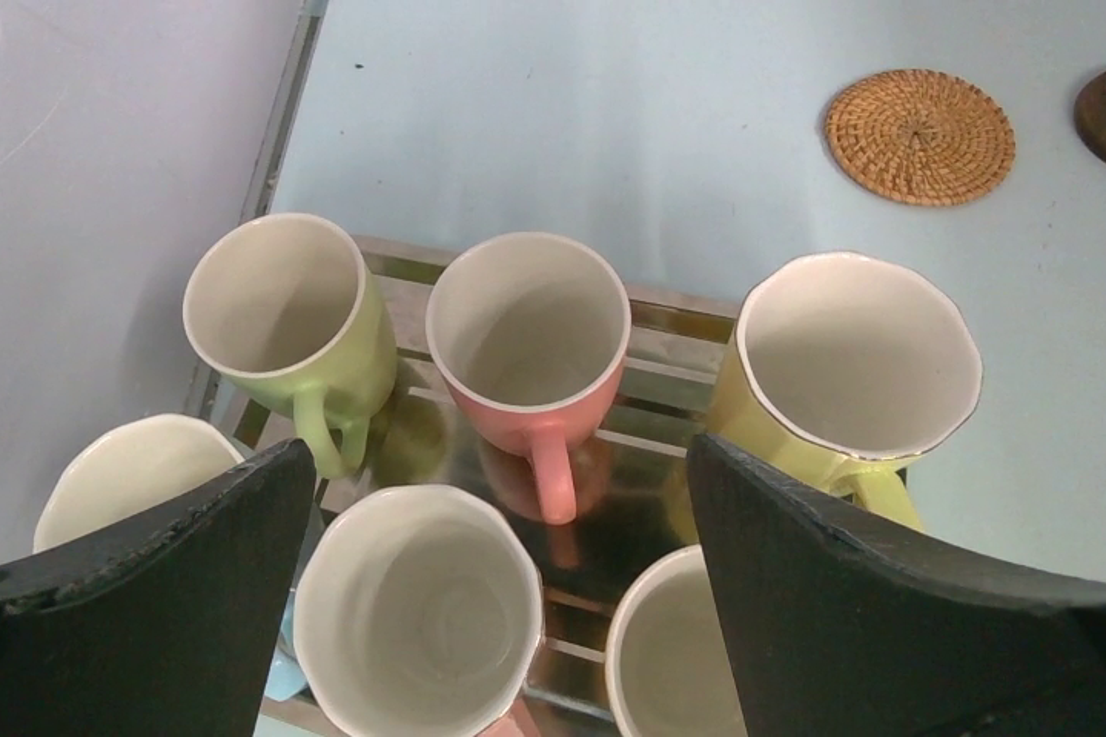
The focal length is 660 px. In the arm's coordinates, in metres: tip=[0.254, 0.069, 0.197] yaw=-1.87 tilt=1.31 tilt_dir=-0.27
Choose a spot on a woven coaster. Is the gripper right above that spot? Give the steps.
Woven coaster: pixel (917, 129)
Where the gripper would land: (548, 573)
Error right in the picture ~ 0.236 m
Error up in the picture ~ 0.257 m
Picture right, in the arm's axes = (cos(yaw), sin(yaw)) = (cos(-1.87), sin(-1.87)) = (-0.295, -0.956)
Picture up, in the arm's axes = (-sin(yaw), cos(yaw)) = (0.956, -0.295)
Move = error right * picture right + error up * picture up = 0.236 * (-0.295, -0.956) + 0.257 * (0.956, -0.295) = (0.176, -0.301) m
Goal = tip + move = (0.254, 0.069) + (0.176, -0.301) = (0.430, -0.232) m
Length of the move = sqrt(0.176**2 + (-0.301)**2) = 0.349 m
Lined up (within 0.02 m)? 0.349 >= 0.02, so no
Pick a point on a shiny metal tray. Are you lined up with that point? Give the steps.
Shiny metal tray: pixel (632, 525)
Where the gripper would land: (548, 573)
Error right in the picture ~ 0.043 m
Error up in the picture ~ 0.021 m
Picture right, in the arm's axes = (cos(yaw), sin(yaw)) = (cos(-1.87), sin(-1.87)) = (-0.295, -0.956)
Picture up, in the arm's axes = (-sin(yaw), cos(yaw)) = (0.956, -0.295)
Move = error right * picture right + error up * picture up = 0.043 * (-0.295, -0.956) + 0.021 * (0.956, -0.295) = (0.007, -0.047) m
Goal = tip + move = (0.254, 0.069) + (0.007, -0.047) = (0.261, 0.022) m
Length of the move = sqrt(0.007**2 + (-0.047)**2) = 0.048 m
Lined up (within 0.02 m)? 0.048 >= 0.02, so no
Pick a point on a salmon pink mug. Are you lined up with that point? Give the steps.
Salmon pink mug: pixel (529, 306)
Where the gripper would land: (548, 573)
Error right in the picture ~ -0.001 m
Error up in the picture ~ 0.113 m
Picture right, in the arm's axes = (cos(yaw), sin(yaw)) = (cos(-1.87), sin(-1.87)) = (-0.295, -0.956)
Picture up, in the arm's axes = (-sin(yaw), cos(yaw)) = (0.956, -0.295)
Move = error right * picture right + error up * picture up = -0.001 * (-0.295, -0.956) + 0.113 * (0.956, -0.295) = (0.108, -0.032) m
Goal = tip + move = (0.254, 0.069) + (0.108, -0.032) = (0.362, 0.037) m
Length of the move = sqrt(0.108**2 + (-0.032)**2) = 0.113 m
Lined up (within 0.02 m)? 0.113 >= 0.02, so no
